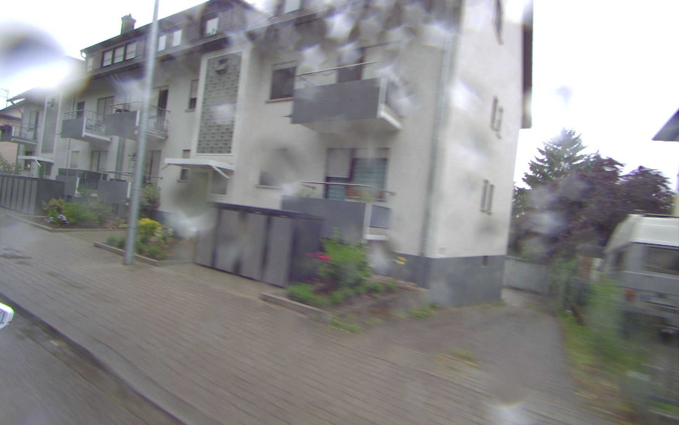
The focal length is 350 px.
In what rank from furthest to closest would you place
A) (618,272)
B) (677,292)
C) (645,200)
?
(645,200)
(618,272)
(677,292)

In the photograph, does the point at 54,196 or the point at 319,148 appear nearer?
the point at 319,148

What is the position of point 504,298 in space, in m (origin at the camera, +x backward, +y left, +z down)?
(-18.91, -8.86, 3.96)

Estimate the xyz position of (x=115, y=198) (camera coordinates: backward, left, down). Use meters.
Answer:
(-14.68, 9.51, -0.96)

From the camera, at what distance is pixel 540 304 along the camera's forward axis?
1879cm

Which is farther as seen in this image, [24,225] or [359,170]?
[24,225]

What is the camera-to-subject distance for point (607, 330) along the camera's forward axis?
4.60 metres

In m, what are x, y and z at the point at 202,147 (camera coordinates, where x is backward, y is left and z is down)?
(-12.80, 5.09, -2.63)

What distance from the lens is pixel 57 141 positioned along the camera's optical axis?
808 inches

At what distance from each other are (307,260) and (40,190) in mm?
12184

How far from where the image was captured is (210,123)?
1261 centimetres

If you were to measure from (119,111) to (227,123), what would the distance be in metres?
7.04

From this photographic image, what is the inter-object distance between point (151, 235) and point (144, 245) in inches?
18.6

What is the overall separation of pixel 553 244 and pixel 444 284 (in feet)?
47.4

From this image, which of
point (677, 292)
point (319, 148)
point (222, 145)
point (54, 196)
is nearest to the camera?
point (677, 292)

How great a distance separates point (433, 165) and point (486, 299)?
26.3 feet

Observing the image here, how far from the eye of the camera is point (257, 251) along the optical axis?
666 centimetres

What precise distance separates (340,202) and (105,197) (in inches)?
449

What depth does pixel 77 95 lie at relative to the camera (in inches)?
807

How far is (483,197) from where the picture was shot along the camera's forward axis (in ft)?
40.7

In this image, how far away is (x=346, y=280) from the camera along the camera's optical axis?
6230 mm

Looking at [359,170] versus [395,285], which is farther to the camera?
[359,170]

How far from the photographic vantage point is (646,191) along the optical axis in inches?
649
